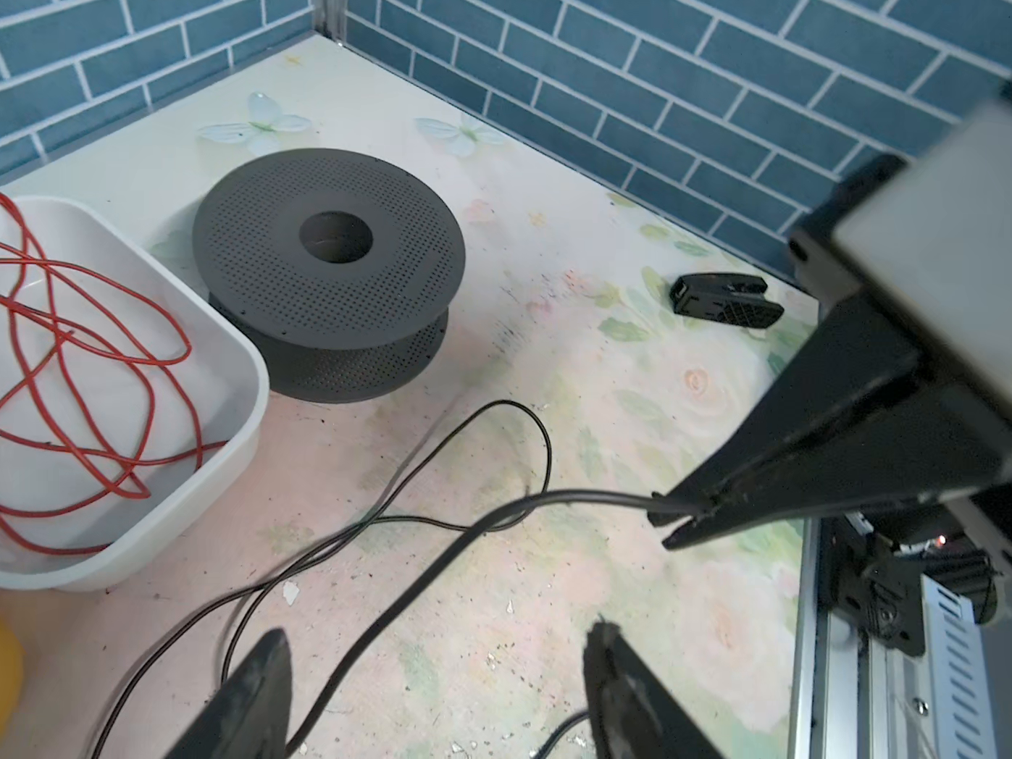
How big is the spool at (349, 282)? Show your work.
Real size ≈ 21.1 cm
Opposite edges: (257, 157), (418, 375)
Apparent size = √((418 − 257)² + (375 − 157)²) = 271 px
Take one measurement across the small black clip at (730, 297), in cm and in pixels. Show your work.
Real size ≈ 11.1 cm
Opposite edges: (668, 287), (782, 307)
Apparent size = √((782 − 668)² + (307 − 287)²) = 116 px
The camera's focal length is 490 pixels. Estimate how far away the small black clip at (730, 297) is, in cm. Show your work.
Depth = focal length × real size ÷ apparent size = 490 × 11.1 ÷ 116 = 46.9 cm
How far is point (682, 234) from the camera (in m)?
0.58
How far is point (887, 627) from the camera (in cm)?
34.9
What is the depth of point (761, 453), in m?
0.13
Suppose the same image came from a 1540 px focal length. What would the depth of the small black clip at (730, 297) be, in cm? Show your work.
Depth = focal length × real size ÷ apparent size = 1540 × 11.1 ÷ 116 = 147.4 cm
